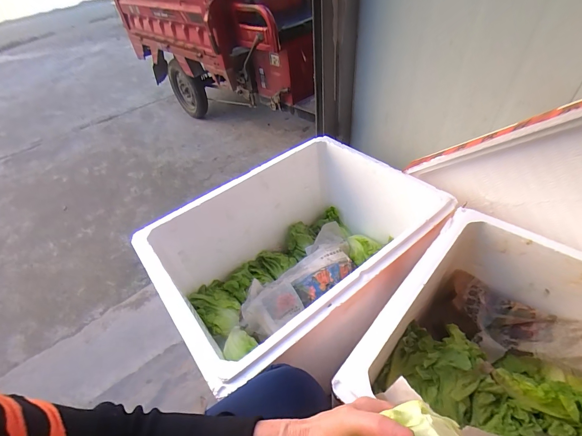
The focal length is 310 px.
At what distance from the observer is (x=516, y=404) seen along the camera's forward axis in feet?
1.68

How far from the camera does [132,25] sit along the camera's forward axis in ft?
7.49

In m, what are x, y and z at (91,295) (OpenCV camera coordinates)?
(-0.903, 0.352, 1.389)

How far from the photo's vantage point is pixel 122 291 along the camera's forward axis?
1385 millimetres

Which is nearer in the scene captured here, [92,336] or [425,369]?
[425,369]

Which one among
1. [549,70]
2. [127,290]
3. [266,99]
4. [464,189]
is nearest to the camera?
[549,70]

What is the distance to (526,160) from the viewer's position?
550 mm

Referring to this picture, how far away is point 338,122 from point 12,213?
82.18 inches

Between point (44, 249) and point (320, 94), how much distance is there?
5.512 feet

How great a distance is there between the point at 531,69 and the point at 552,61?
0.03m

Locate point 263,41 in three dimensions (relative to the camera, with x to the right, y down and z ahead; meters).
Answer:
(-0.145, -0.920, 1.598)

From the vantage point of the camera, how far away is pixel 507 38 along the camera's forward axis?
1.852ft

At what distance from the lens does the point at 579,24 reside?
47.6 centimetres

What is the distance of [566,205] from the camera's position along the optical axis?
1.836 feet

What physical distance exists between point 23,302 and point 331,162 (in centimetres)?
153.6

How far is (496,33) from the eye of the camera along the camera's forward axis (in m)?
0.58

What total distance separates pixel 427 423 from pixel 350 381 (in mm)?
174

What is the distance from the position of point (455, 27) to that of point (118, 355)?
1.41 metres

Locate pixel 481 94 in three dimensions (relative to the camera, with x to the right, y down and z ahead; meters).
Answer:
(0.396, -0.256, 0.638)

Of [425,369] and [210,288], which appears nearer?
[425,369]

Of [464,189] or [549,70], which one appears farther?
[464,189]

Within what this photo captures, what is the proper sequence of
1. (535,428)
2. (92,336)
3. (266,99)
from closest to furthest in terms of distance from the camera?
(535,428) < (92,336) < (266,99)

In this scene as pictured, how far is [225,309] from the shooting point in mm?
851
